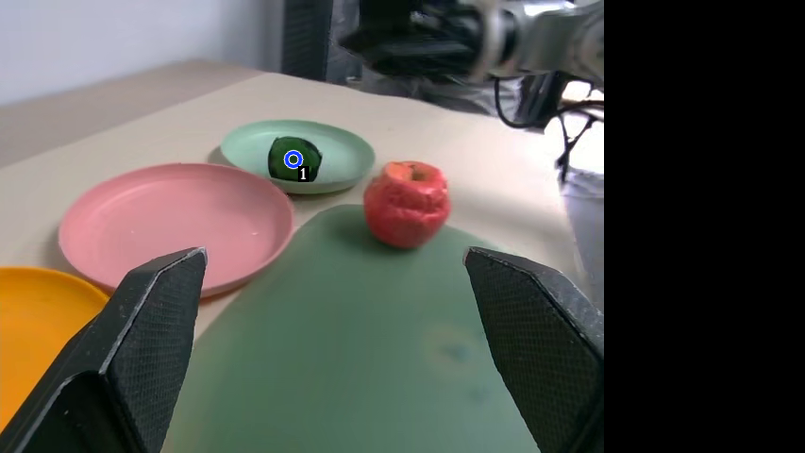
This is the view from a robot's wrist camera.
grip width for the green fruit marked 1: 0.056 metres
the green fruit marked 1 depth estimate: 0.383 metres
